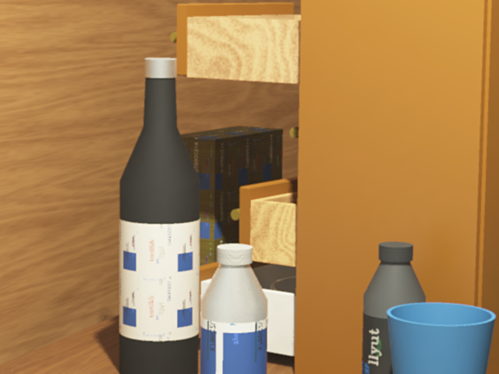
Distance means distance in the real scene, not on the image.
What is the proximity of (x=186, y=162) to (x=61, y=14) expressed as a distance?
29.9 centimetres

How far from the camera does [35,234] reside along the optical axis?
1637 mm

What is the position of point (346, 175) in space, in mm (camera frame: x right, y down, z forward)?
(89, -10, 1422)

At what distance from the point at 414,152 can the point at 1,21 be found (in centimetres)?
44.9

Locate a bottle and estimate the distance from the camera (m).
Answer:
(384, 296), 1.331 m

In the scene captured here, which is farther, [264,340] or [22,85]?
[22,85]

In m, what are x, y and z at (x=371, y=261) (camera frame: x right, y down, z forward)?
(0.111, 0.068, 1.416)

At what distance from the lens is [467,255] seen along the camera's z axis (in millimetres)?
1359

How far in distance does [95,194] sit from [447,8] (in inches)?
22.09

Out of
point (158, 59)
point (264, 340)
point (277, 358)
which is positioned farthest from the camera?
point (277, 358)

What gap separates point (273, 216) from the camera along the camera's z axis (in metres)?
1.502

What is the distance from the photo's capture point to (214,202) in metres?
1.695

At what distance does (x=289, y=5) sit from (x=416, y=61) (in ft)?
1.126

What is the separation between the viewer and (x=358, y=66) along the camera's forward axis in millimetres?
1403

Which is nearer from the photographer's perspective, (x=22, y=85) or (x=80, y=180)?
(x=22, y=85)

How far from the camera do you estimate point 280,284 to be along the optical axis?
1.611 metres

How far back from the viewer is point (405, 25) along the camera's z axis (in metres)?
1.370

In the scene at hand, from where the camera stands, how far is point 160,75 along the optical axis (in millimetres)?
1438
